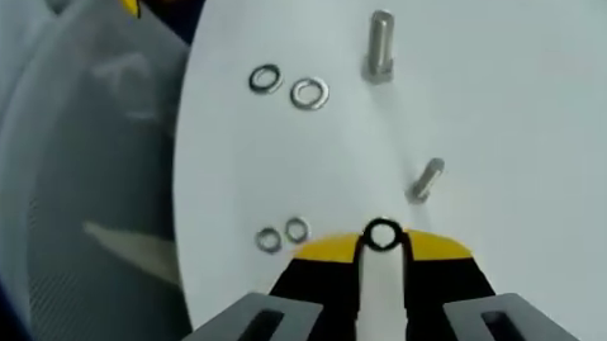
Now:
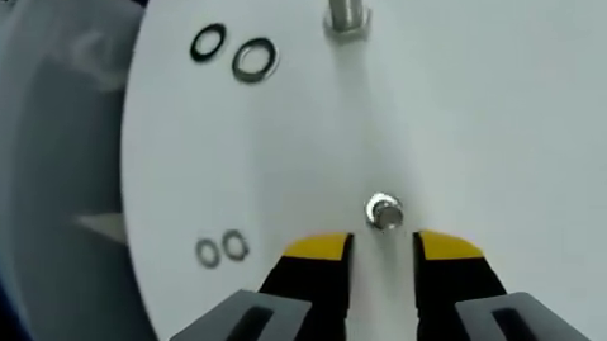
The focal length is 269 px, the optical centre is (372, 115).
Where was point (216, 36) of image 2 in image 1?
[271, 74]
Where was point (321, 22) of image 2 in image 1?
[358, 66]
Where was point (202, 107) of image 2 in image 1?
[264, 126]
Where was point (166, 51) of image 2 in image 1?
[223, 83]
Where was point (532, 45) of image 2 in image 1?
[508, 80]
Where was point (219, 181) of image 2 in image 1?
[283, 181]
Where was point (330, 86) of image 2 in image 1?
[369, 112]
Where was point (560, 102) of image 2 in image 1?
[532, 117]
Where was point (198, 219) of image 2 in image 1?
[261, 213]
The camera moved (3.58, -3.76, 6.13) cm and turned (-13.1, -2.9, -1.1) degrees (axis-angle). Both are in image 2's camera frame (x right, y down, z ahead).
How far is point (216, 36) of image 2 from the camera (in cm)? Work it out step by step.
Match in image 1: (271, 74)
Lens distortion: too large to triangulate
Depth ≈ 17.9 cm
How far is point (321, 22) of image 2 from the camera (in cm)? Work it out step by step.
Match in image 1: (358, 66)
Lens distortion: too large to triangulate
Depth ≈ 18.0 cm
